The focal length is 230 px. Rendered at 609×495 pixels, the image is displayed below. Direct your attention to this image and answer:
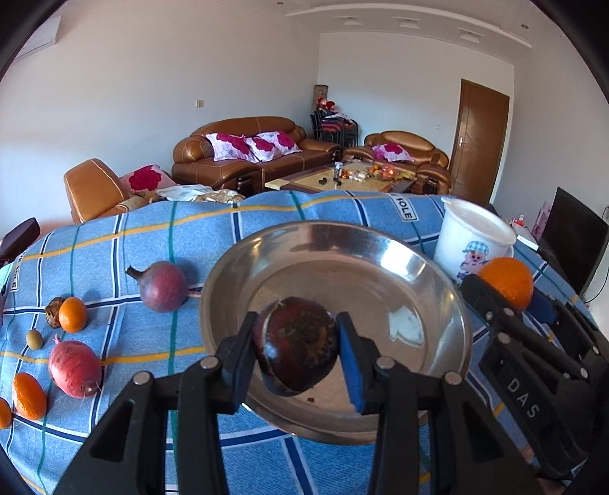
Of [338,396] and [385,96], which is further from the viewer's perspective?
[385,96]

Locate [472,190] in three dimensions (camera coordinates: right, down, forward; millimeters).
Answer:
(3056, -1211, 3085)

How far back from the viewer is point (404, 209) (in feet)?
1.005

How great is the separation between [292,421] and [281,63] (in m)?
4.051

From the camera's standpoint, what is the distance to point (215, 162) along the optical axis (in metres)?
1.919

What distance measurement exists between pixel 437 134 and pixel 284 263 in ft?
13.435

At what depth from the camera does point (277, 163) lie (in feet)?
7.494

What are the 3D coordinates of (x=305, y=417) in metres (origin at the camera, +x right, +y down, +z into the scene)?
(0.005, 0.095, 0.118)

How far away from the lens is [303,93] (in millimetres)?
3329

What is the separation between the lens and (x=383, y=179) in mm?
1690

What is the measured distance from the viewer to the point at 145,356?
15.9 cm

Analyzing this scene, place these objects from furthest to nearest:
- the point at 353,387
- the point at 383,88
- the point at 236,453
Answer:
the point at 383,88, the point at 236,453, the point at 353,387

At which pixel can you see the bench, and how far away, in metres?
(114, 243), 0.215 metres

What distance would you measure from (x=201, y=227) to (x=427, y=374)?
262 millimetres

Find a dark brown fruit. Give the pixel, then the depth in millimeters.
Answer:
(297, 352), 90 millimeters

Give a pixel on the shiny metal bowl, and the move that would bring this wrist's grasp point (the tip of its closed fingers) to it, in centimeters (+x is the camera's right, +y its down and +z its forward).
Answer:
[380,266], offset (9.7, -2.7, 12.8)

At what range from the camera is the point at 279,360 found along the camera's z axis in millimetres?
88

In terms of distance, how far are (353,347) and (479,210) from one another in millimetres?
272

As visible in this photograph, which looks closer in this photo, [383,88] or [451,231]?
[451,231]

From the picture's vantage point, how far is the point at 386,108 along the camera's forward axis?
313.8cm
